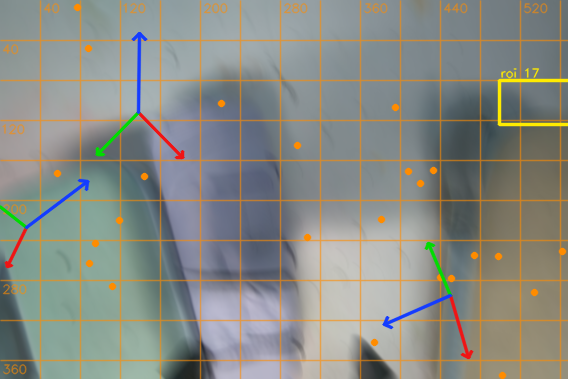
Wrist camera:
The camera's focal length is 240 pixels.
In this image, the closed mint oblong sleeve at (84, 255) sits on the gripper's left.
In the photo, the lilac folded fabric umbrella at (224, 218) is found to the left of the gripper.
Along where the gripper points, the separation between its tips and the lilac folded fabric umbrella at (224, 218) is 5.2cm.
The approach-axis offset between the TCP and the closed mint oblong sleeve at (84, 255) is 3.6cm.
